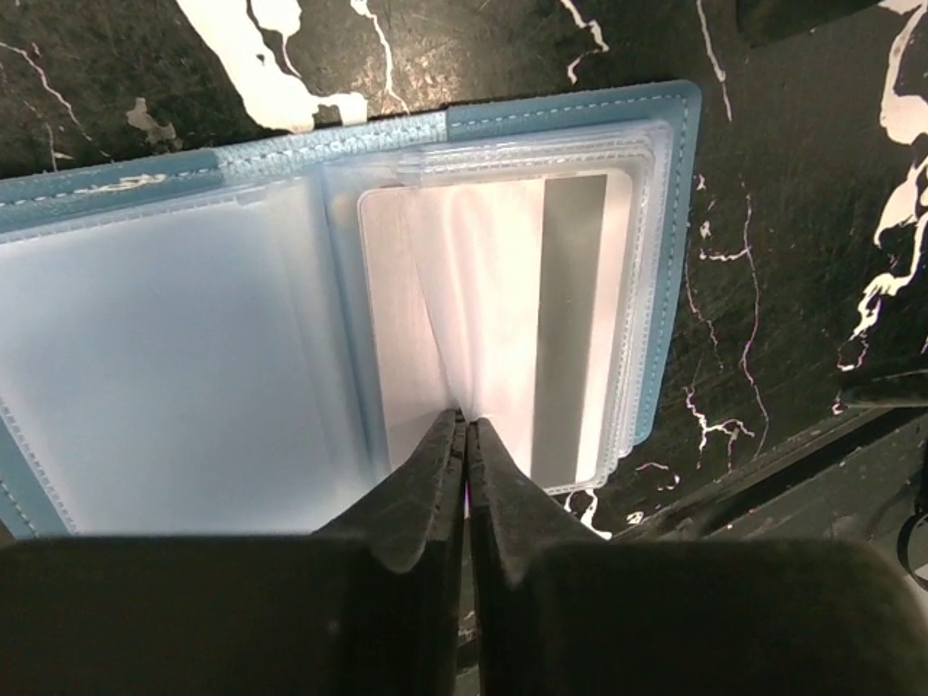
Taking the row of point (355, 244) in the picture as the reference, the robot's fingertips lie below it.
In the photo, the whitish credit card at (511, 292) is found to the right of the gripper.
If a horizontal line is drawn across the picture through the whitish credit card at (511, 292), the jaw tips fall below it.
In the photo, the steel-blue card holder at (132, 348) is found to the left of the gripper.
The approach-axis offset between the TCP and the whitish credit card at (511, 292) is 0.016 m.
